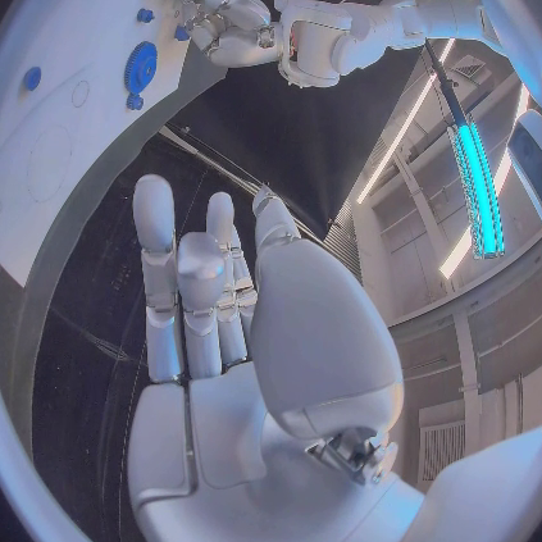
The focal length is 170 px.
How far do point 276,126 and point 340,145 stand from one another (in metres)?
0.52

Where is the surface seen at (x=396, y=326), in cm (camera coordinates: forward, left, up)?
(155.1, -136.2, -50.6)

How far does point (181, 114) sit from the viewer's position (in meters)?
0.86

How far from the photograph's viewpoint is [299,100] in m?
0.92

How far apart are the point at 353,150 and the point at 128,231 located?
1.55 meters

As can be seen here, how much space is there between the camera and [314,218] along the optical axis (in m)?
1.34

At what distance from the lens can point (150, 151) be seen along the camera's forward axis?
675 mm

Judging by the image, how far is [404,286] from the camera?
196.0cm

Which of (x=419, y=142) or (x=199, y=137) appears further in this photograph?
(x=419, y=142)

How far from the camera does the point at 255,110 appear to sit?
3.081 ft

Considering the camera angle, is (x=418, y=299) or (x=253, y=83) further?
(x=418, y=299)

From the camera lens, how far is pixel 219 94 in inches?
33.04

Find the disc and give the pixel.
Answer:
(140, 68)

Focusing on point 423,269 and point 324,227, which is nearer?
point 324,227

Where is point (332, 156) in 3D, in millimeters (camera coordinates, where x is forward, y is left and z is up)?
(1162, -475, 705)

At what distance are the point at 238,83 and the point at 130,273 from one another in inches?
41.38

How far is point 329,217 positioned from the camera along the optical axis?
137.5 centimetres

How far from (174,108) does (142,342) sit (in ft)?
2.24
